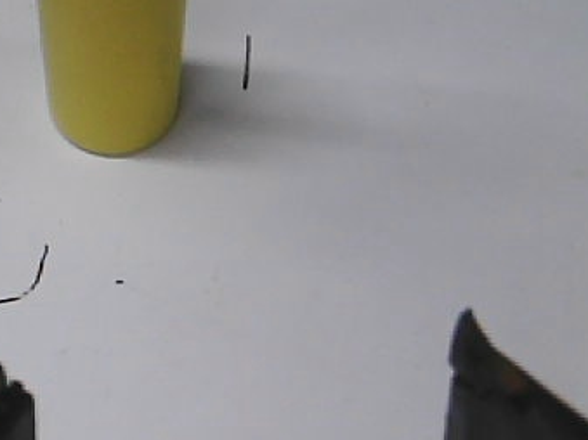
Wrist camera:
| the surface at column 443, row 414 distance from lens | 360mm |
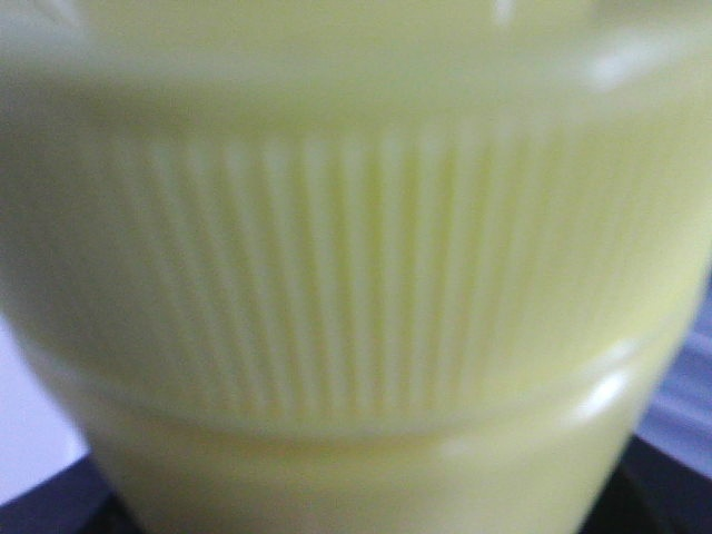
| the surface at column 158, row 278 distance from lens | 75mm |
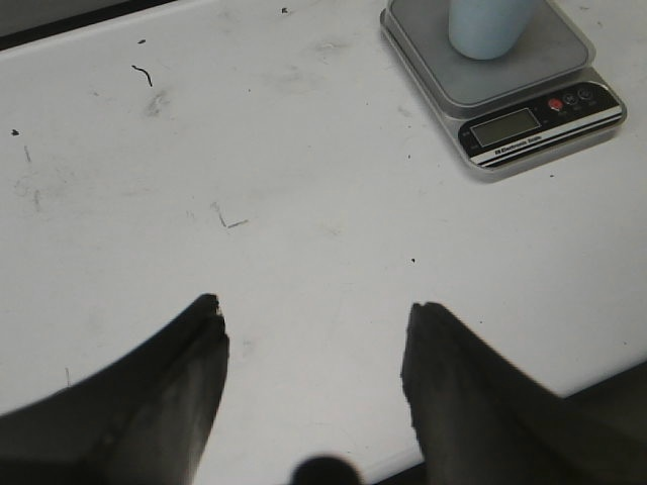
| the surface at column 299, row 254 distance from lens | 386mm |
